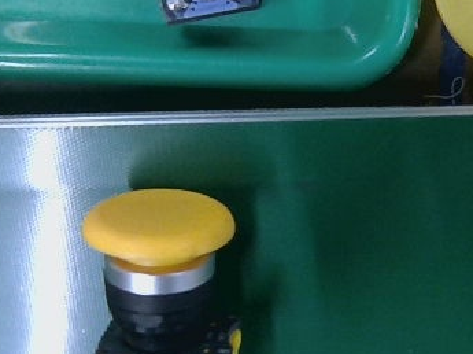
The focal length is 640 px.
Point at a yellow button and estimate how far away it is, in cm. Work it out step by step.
Pixel: (148, 228)
Endpoints: (82, 228), (233, 228)
Size in pixels = 233 − 82 = 151 px
Actual size ≈ 3.9 cm
Distance from the camera = focal length × actual size ÷ size in pixels = 640 × 3.9 ÷ 151 = 16.5 cm
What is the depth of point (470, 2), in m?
0.212
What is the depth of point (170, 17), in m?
0.213
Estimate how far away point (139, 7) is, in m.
0.237
